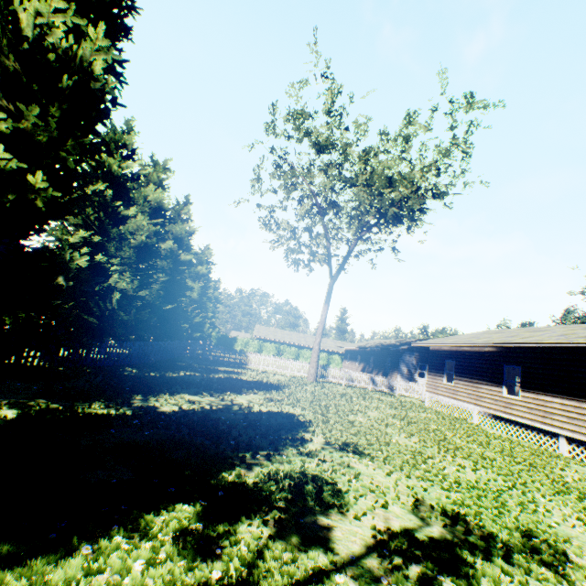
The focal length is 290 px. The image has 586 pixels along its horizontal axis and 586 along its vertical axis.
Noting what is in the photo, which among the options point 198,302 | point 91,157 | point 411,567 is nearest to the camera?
point 411,567

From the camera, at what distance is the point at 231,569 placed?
113 inches

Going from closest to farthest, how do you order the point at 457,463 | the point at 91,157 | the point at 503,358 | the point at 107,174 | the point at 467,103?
the point at 457,463
the point at 91,157
the point at 107,174
the point at 503,358
the point at 467,103

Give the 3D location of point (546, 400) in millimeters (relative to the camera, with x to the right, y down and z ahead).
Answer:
(11219, 4768, 12984)

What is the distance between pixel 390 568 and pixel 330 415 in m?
7.97

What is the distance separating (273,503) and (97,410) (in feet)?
15.7

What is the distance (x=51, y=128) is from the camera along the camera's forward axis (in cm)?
733

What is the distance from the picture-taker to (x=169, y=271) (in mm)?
21547

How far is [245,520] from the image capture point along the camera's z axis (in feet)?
11.9

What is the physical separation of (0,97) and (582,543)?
1395cm

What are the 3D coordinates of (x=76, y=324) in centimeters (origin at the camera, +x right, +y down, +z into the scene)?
(-893, 130, 1209)

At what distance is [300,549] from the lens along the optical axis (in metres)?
3.38

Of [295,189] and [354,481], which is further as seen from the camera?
[295,189]

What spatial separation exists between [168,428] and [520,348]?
649 inches

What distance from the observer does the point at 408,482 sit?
6.05 metres

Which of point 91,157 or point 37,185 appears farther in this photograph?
point 91,157

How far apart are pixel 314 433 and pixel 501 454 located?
6.91 meters

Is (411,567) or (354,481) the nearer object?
(411,567)

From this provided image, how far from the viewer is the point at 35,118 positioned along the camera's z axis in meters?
6.50

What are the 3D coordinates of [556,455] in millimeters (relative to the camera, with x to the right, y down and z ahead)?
(10171, 6279, 11320)

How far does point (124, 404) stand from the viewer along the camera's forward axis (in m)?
7.64

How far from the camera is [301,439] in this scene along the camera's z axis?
24.9 ft

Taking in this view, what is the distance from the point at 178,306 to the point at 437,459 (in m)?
20.6
